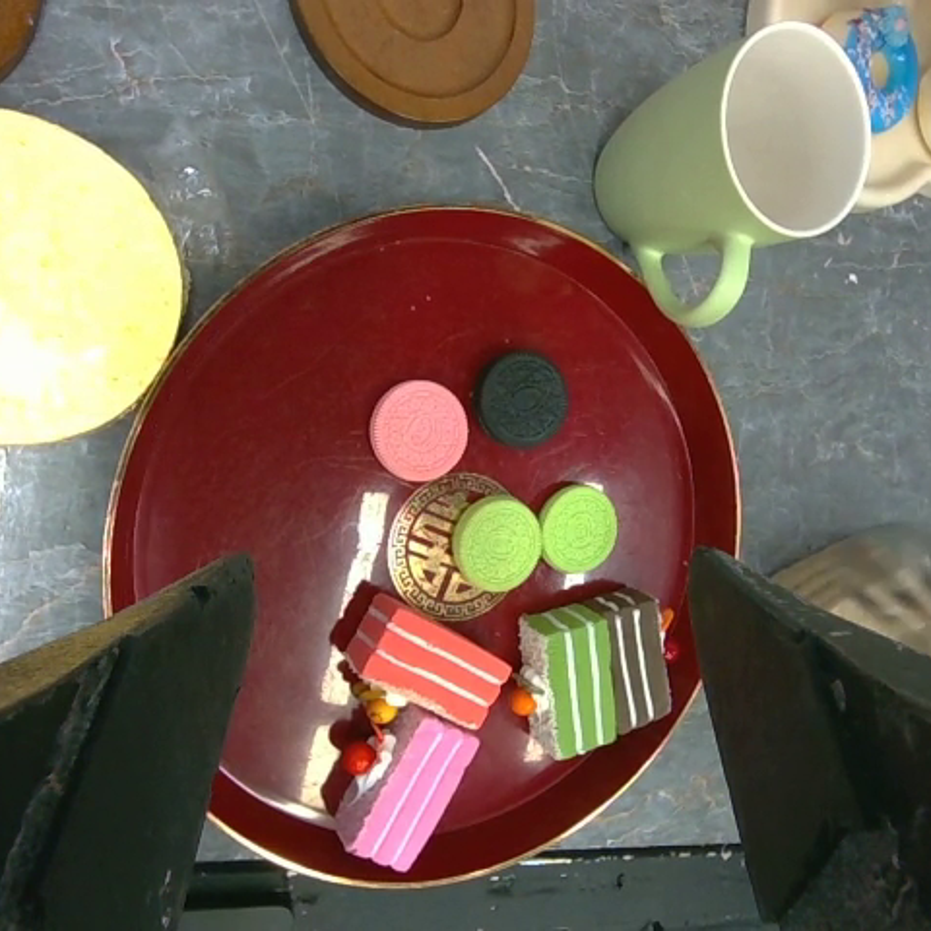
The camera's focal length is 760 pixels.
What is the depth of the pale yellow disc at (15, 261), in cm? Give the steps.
Actual span ≈ 10.3 cm
Edges: (15, 113), (15, 443)
Apparent span = 443 − 113 = 330 px
Depth = focal length × actual span ÷ apparent span = 760 × 10.3 ÷ 330 = 23.7 cm
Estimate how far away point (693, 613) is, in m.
0.14
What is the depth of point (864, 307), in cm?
46.6
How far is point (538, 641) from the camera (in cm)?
35.6
